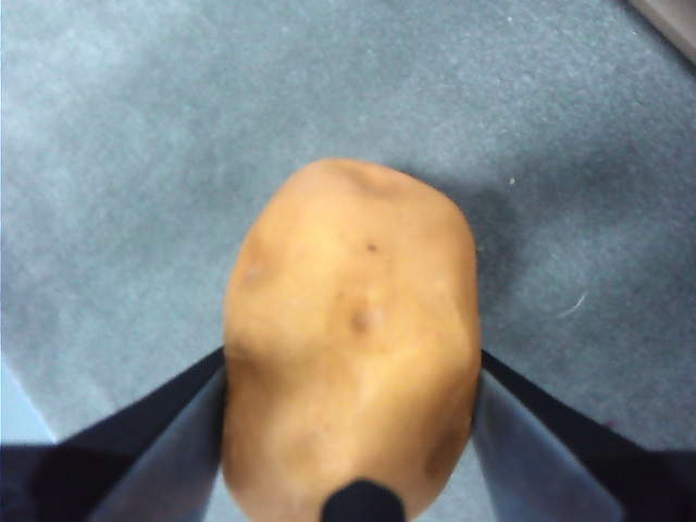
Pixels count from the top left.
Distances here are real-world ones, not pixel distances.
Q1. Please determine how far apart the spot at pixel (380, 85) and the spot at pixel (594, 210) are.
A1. 7.3 cm

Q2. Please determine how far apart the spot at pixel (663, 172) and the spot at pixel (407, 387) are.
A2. 10.3 cm

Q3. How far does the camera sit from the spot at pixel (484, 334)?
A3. 14.3 cm

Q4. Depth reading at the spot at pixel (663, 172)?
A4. 13.8 cm

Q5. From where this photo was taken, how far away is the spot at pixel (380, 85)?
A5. 15.0 cm

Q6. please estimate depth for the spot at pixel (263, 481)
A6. 9.0 cm

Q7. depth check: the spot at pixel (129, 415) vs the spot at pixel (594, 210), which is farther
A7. The spot at pixel (594, 210)

